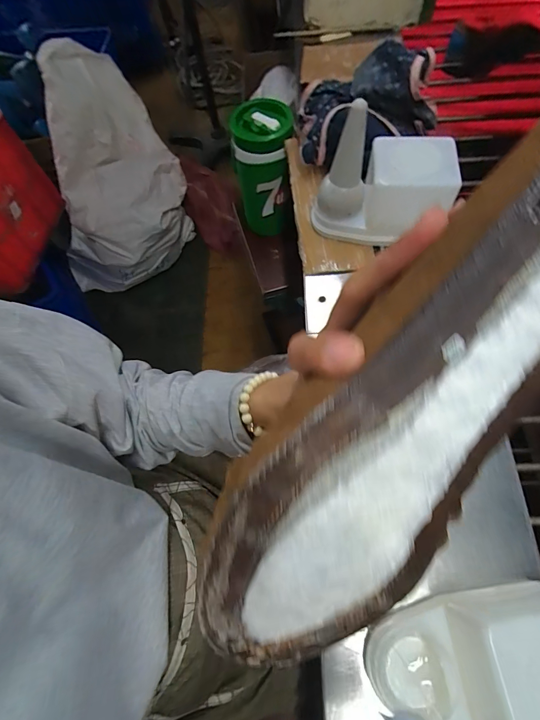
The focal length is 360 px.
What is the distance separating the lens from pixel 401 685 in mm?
306

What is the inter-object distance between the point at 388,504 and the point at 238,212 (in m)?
0.84

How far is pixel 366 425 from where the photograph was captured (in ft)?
0.40

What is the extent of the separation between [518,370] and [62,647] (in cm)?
31.8

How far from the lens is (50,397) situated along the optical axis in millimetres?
248

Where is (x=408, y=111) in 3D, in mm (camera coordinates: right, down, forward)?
(215, -381, 560)

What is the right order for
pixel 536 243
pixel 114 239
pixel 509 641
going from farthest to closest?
pixel 114 239
pixel 509 641
pixel 536 243

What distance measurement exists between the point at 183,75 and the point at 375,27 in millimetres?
1684

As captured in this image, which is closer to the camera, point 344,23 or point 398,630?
point 398,630

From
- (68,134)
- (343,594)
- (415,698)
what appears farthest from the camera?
(68,134)

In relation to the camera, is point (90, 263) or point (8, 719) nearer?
point (8, 719)

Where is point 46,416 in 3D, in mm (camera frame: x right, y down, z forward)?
(-146, 38, 240)

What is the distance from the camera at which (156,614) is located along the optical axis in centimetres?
31.0

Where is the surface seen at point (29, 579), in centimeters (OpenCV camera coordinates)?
(-14.8, 13.6, 22.0)

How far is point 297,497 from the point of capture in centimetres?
13.0

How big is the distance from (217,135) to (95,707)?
205.0 cm

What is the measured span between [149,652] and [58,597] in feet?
0.37

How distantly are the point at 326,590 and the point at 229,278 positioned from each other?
1.47m

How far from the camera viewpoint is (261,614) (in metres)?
0.15

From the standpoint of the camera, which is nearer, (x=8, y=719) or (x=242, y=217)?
(x=8, y=719)

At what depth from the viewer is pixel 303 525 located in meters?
0.13

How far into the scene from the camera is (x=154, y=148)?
1324mm

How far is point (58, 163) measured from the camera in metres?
1.23
